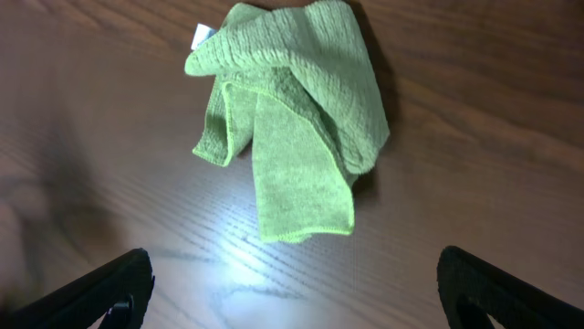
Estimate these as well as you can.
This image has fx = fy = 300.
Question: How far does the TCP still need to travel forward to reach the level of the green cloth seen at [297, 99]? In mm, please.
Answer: 131 mm or so.

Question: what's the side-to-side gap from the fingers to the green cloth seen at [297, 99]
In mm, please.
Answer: For the green cloth seen at [297, 99]: 4 mm to the right.

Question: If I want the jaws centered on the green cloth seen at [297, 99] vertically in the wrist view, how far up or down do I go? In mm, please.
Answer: Move 27 mm up.

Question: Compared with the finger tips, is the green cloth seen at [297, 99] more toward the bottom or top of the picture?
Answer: The green cloth seen at [297, 99] is closer to the top edge than the finger tips.

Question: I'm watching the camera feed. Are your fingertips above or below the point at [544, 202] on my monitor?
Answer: The fingertips appear below the point at [544, 202] in the image.

